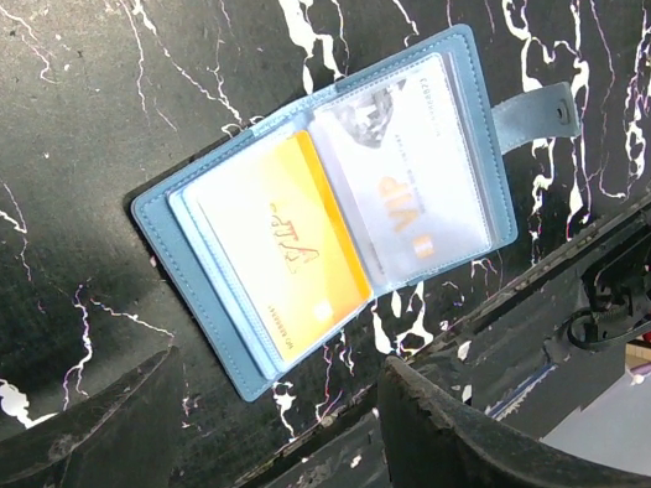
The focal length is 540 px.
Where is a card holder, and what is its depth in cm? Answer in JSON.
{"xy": [347, 200], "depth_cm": 23.2}
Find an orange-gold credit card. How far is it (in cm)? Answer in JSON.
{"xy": [266, 203], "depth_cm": 21.3}
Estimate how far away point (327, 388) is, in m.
0.270
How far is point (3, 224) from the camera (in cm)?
17.6
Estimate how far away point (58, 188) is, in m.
0.182
